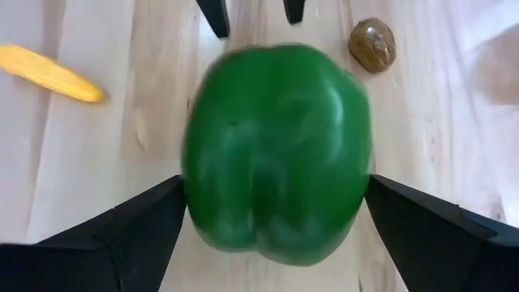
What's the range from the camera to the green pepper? 8.2 cm
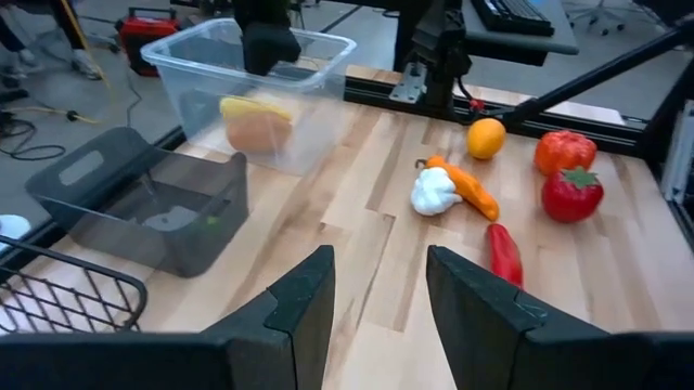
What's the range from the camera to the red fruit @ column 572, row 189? 42.8 cm
